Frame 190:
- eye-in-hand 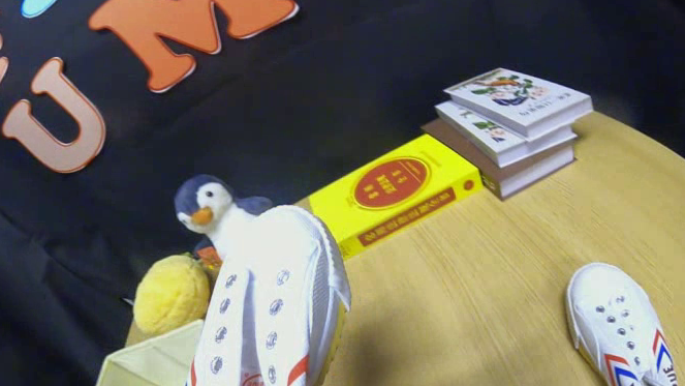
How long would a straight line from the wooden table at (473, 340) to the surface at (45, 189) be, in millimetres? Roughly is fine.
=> Around 1096 millimetres
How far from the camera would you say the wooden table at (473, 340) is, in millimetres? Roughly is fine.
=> Around 308 millimetres
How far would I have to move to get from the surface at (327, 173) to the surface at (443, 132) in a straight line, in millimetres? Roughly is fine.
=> Around 324 millimetres
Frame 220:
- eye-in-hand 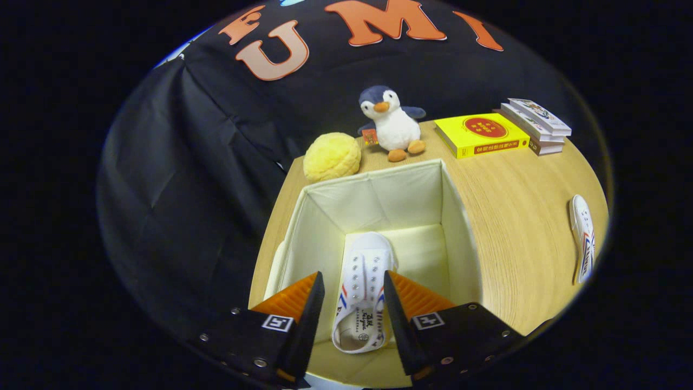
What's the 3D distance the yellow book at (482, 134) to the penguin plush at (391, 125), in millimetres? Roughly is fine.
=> Around 262 millimetres
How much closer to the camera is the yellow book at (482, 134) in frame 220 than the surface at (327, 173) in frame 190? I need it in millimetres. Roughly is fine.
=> 483 millimetres
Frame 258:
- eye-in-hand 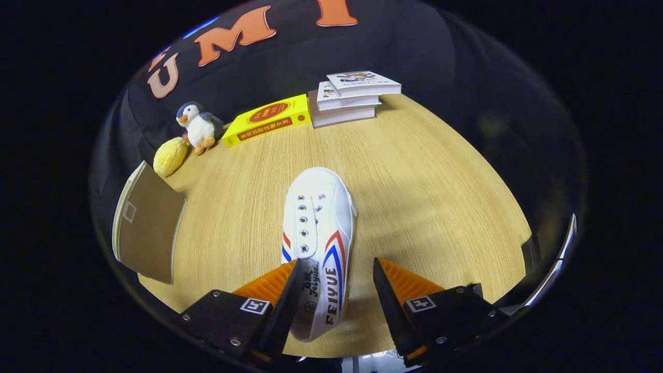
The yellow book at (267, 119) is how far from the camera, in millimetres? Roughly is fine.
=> Around 394 millimetres
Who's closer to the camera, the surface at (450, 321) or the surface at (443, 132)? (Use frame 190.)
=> The surface at (450, 321)
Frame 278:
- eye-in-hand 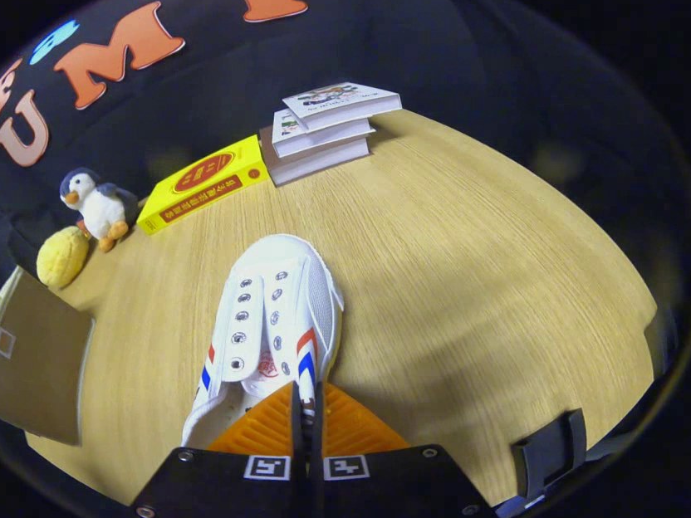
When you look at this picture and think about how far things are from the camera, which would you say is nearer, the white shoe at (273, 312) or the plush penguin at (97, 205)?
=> The white shoe
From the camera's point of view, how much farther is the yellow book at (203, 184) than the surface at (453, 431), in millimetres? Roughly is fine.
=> Around 273 millimetres
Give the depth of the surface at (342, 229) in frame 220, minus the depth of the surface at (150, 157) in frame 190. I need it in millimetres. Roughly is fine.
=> -415 millimetres
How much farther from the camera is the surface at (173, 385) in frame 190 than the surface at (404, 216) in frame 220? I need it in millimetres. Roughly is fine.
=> 54 millimetres
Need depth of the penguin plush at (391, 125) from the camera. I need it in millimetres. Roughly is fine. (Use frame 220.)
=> Around 404 millimetres
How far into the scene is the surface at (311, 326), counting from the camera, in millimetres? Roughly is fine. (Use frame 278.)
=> Around 158 millimetres
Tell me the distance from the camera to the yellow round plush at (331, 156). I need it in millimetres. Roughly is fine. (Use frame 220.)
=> Around 421 millimetres
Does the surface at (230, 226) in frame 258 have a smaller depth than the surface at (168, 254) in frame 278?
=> Yes
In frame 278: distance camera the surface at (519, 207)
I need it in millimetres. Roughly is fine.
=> Around 261 millimetres
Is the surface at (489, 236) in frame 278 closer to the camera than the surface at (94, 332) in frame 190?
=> Yes
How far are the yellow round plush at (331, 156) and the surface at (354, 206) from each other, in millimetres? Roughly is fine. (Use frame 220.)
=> Around 205 millimetres
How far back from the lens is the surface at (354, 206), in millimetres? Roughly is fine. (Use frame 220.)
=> Around 276 millimetres
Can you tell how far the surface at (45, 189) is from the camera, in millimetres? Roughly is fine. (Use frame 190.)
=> Around 715 millimetres
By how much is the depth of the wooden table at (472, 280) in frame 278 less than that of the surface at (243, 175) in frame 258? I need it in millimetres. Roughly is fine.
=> 104 millimetres
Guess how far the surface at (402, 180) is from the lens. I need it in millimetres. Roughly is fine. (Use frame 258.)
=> Around 252 millimetres
